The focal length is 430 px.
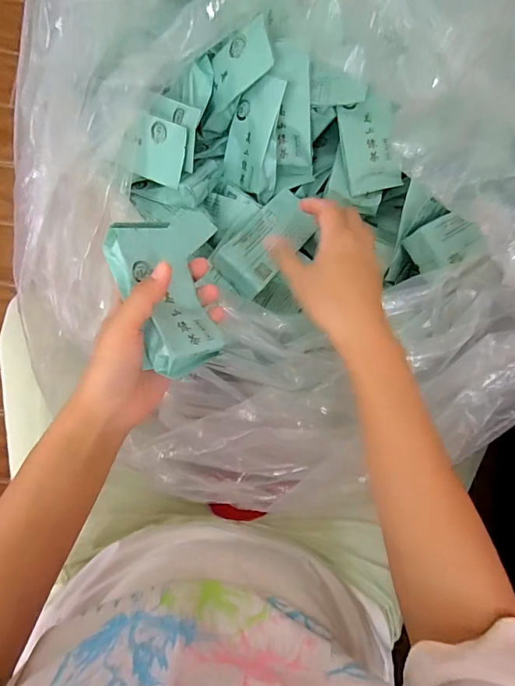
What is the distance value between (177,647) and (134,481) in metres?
0.22

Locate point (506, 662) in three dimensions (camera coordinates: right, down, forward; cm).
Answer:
(14.4, 18.4, 25.0)

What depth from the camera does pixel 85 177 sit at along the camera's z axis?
37.0cm

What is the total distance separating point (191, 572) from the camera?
365 mm

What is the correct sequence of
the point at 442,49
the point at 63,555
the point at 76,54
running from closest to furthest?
1. the point at 63,555
2. the point at 76,54
3. the point at 442,49

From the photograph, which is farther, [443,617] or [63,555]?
[63,555]

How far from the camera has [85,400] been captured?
0.30 m

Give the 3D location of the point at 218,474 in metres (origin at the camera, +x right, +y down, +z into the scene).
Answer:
(-0.032, 0.110, 0.362)

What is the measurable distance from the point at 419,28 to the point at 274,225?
227 mm

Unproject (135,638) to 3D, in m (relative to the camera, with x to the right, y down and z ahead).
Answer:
(-0.074, 0.181, 0.265)

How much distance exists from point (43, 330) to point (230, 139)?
25.9 centimetres

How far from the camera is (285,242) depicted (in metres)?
0.37

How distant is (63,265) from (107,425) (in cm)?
15.1

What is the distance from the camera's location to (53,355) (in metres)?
0.38

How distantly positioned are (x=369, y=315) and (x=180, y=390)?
207 millimetres

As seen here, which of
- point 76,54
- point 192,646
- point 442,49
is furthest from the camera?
point 442,49

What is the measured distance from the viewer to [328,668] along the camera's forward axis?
27.2 cm

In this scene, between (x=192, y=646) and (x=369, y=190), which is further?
(x=369, y=190)

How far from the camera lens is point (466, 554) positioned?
286 millimetres

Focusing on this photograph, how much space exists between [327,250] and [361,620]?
0.34 m

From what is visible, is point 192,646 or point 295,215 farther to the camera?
point 295,215

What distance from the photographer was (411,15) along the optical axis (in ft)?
1.35

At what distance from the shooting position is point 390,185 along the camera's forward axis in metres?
0.43
